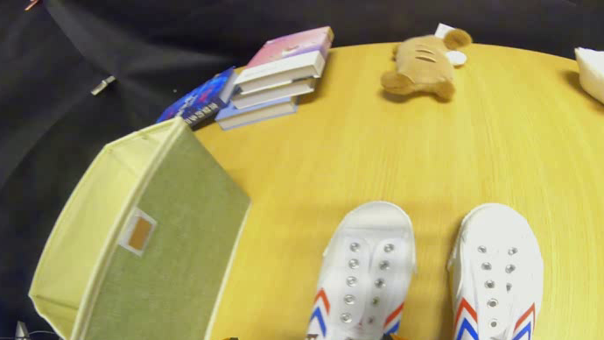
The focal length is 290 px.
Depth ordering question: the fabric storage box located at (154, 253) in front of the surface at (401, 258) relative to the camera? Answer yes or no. No.
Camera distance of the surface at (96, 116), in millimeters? 912 mm or so.
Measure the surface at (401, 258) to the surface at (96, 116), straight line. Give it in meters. Best guess: 1.189 m.
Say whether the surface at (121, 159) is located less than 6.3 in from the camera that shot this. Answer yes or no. No.
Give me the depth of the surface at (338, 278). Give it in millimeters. I'd say 190 mm.
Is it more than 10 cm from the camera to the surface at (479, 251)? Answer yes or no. Yes.
